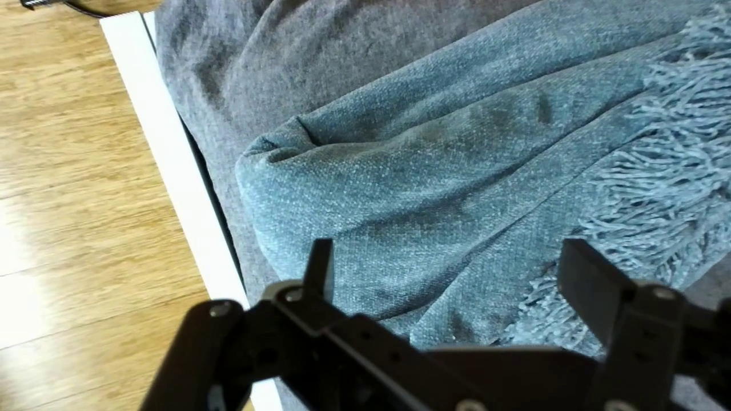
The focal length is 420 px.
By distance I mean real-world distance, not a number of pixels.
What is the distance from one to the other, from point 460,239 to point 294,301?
0.210 metres

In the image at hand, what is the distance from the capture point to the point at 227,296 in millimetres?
527

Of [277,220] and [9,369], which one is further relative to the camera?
[9,369]

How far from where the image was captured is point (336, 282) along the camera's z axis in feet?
0.999

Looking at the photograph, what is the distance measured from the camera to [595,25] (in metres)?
0.350

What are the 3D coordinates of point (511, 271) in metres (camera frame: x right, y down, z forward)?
(0.105, 0.047, 0.308)

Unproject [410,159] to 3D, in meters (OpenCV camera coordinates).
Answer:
(0.029, -0.033, 0.289)

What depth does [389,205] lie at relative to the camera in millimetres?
294

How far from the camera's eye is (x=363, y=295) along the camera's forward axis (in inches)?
12.34

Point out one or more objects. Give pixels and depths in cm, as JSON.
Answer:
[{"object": "blanket", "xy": [422, 170], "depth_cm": 29.1}]

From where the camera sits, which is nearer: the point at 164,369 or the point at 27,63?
the point at 164,369

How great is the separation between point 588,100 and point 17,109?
0.917 metres

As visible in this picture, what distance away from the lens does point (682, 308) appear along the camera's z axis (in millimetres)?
109

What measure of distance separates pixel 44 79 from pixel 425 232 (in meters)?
0.812

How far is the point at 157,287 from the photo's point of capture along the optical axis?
87.6cm

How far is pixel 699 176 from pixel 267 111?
1.104 feet

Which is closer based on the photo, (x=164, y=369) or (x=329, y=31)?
(x=164, y=369)

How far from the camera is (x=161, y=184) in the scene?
83.1 cm
